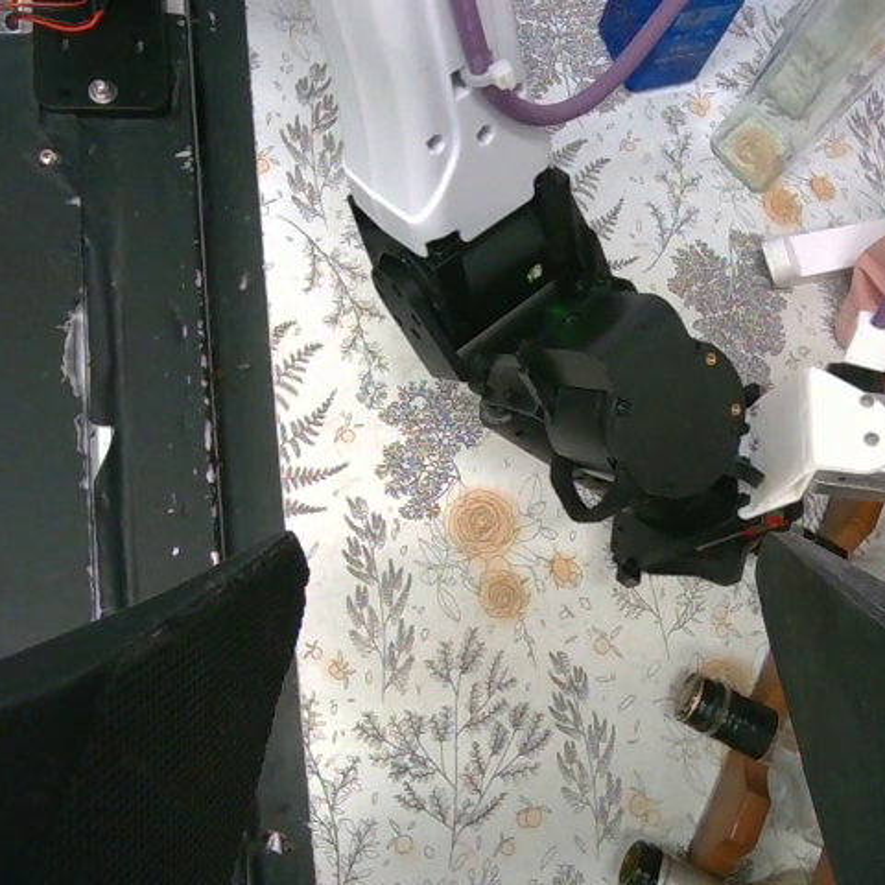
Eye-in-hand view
Operator: gripper pushed 10 cm where it points... still short of the bottle at (729,718)?
A: No
B: Yes
Robot: A: No
Operator: sideways move needed to align with the bottle at (729,718)?
A: left: 10.2 cm
B: right: 10.2 cm
Robot: B: right: 10.2 cm
